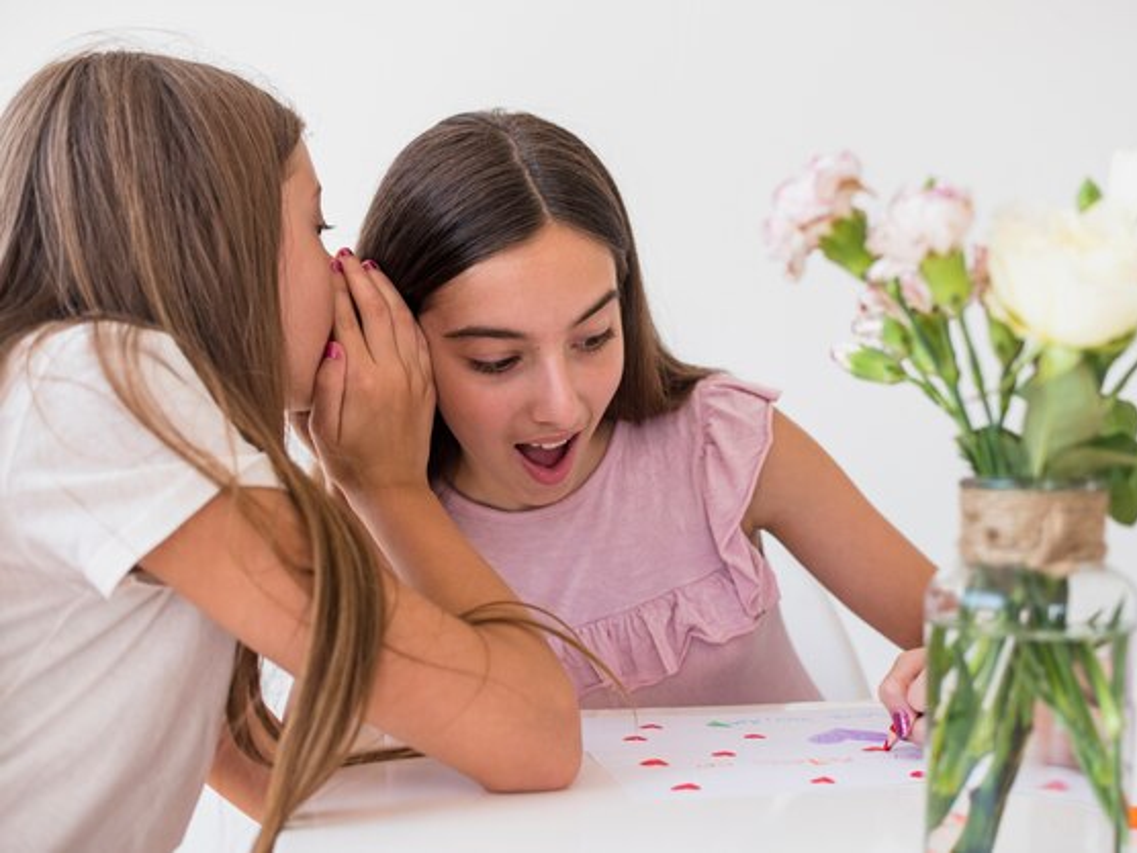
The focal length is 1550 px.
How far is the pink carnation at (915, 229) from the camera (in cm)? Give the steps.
Edges: (874, 226), (971, 226)
Real size ≈ 4.1 cm
Size in the image = 971 - 874 = 97 px
Depth = focal length · real size / size in the image = 1550 · 4.1 / 97 = 65.5 cm
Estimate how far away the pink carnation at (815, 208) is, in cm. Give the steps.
Edges: (854, 156), (771, 253)
Real size ≈ 5.7 cm
Size in the image = √((854 - 771)² + (253 - 156)²) = 128 px
Depth = focal length · real size / size in the image = 1550 · 5.7 / 128 = 69.0 cm
